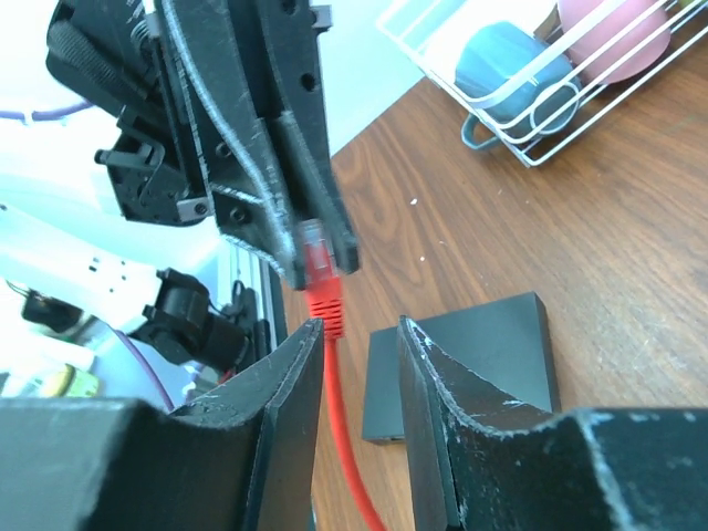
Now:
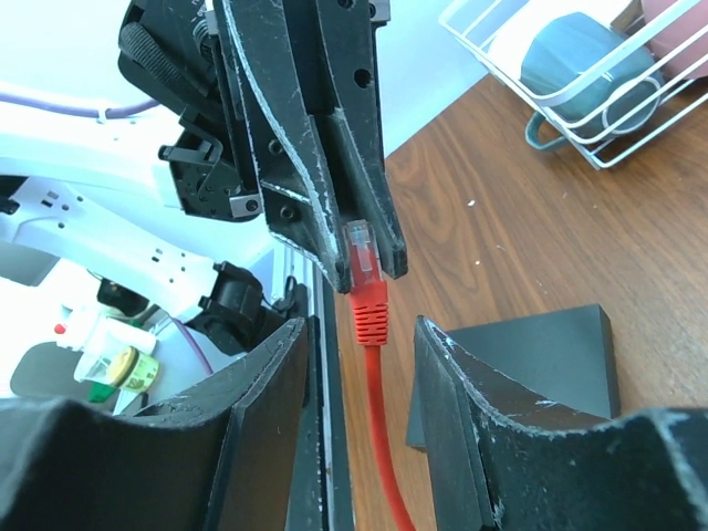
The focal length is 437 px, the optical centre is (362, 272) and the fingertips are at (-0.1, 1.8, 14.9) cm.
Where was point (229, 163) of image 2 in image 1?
[173, 166]
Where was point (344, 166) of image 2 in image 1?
[293, 168]
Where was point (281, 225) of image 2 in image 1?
[232, 227]
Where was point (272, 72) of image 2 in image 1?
[219, 75]
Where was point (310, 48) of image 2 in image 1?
[255, 52]
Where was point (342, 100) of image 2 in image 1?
[291, 103]
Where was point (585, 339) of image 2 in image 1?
[524, 325]
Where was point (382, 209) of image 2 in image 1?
[334, 208]
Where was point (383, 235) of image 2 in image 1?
[336, 232]
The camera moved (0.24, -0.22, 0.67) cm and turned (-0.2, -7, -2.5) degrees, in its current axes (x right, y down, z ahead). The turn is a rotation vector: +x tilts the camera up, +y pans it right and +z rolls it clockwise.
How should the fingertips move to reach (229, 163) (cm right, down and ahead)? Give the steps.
In image 1: (173, 166)
Lens distortion: small
Without the rotation = (173, 166) rotated by (0.2, 7, 2.5) degrees = (238, 162)
Shift in x = 238 - 229 = 9 px, too small to triangulate
Depth by eye ≈ 28.9 cm
Right of the camera = (x - centre x) * depth / focal length = (229 - 362) * 28.9 / 437 = -8.8 cm
Down from the camera = (y - centre y) * depth / focal length = (163 - 272) * 28.9 / 437 = -7.2 cm
Offset = (right, down, depth) - fingertips = (-8.8, -7.2, 28.9) - (-0.1, 1.8, 14.9) = (-8.7, -9.0, 14.0) cm
If I closed now, would that point be between the fingertips? no
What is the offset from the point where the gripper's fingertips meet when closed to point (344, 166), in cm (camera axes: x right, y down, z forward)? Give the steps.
In image 1: (293, 168)
Lens distortion: small
Without the rotation = (293, 168) rotated by (0.2, 7, 2.5) degrees = (351, 166)
Shift in x = 351 - 344 = 7 px, too small to triangulate
Depth by eye ≈ 16.7 cm
Right of the camera = (x - centre x) * depth / focal length = (344 - 362) * 16.7 / 437 = -0.7 cm
Down from the camera = (y - centre y) * depth / focal length = (166 - 272) * 16.7 / 437 = -4.1 cm
Offset = (right, down, depth) - fingertips = (-0.7, -4.1, 16.7) - (-0.1, 1.8, 14.9) = (-0.6, -5.9, 1.8) cm
If I closed now, would that point be between the fingertips? no
